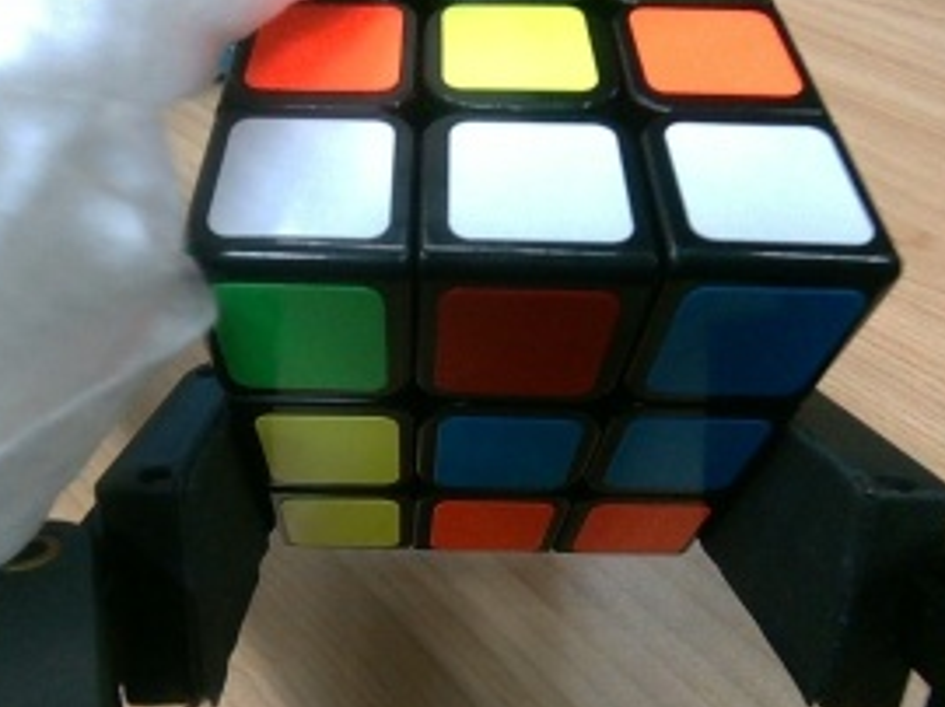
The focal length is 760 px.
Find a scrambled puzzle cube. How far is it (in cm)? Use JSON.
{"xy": [523, 253], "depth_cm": 5.7}
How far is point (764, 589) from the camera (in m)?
0.08
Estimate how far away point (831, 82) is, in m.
0.25
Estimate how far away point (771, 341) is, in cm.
6.3
